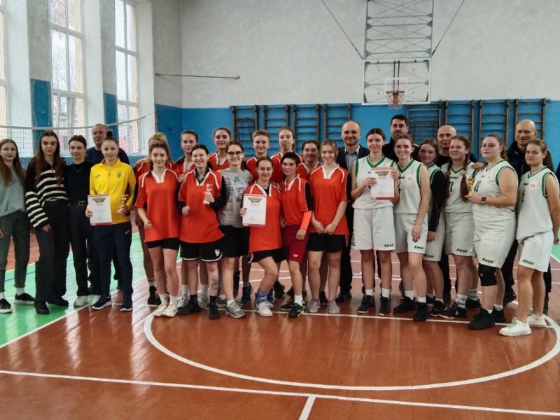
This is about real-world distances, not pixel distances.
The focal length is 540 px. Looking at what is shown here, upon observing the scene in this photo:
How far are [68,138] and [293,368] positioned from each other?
10.9 m

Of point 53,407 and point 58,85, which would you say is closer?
point 53,407

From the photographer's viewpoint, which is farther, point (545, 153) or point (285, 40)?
point (285, 40)

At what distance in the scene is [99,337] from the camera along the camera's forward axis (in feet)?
15.2

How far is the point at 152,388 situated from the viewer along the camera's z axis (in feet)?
11.8

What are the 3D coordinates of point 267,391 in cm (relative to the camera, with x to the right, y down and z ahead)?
(-9, 119, 354)

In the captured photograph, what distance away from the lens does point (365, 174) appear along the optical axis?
16.7 feet

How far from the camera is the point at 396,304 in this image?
5.62 meters

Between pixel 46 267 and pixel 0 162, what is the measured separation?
3.62ft

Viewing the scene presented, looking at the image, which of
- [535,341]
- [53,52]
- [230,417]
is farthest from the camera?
[53,52]

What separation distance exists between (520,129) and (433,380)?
2610 mm

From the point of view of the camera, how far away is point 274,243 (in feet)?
16.5

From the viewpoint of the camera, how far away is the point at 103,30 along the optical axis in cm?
1392

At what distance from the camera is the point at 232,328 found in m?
4.83

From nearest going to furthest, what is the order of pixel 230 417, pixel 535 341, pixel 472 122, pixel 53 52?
pixel 230 417, pixel 535 341, pixel 53 52, pixel 472 122

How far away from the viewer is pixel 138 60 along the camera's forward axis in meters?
16.6

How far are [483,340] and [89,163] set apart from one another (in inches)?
159

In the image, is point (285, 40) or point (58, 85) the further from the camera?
point (285, 40)

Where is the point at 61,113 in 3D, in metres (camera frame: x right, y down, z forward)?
(-5.24, -2.31, 12.87)

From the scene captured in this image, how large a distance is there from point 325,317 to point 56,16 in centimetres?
1110

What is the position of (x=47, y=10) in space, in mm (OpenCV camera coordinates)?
(-5165, -4432, 11948)

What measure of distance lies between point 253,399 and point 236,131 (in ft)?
49.5

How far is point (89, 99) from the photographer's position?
13.8 meters
